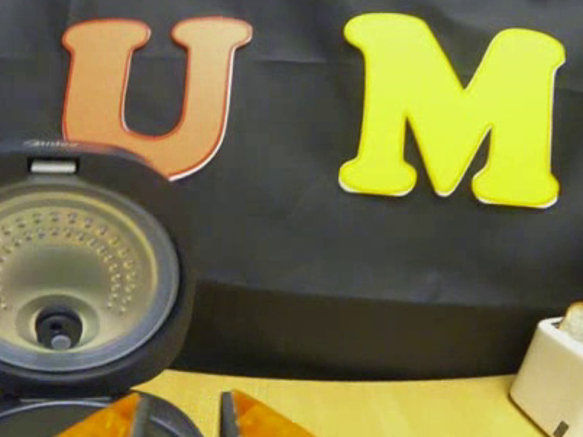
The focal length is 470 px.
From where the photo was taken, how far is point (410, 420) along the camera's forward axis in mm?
591

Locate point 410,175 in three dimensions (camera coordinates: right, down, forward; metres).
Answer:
(0.168, -0.066, 0.627)

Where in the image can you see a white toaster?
[577,375]

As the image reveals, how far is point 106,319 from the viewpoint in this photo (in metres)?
0.342

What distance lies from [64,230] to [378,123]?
464 mm

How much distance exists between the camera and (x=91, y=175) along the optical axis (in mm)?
263

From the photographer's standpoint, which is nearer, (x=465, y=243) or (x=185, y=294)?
(x=185, y=294)

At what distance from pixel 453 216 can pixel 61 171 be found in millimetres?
529

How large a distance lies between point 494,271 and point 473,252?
0.158ft

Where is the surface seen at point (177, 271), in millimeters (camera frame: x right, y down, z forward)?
(-85, 46, 335)

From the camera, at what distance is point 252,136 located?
65.5cm

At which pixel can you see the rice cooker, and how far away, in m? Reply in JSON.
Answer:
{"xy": [55, 275], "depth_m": 0.308}

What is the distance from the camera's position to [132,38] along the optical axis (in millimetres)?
653

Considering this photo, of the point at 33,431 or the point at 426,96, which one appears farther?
the point at 426,96

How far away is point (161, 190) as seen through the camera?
0.285m

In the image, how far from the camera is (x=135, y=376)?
1.187 feet

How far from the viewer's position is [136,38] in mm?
653

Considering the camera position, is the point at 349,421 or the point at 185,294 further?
the point at 349,421

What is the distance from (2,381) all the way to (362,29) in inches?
25.54
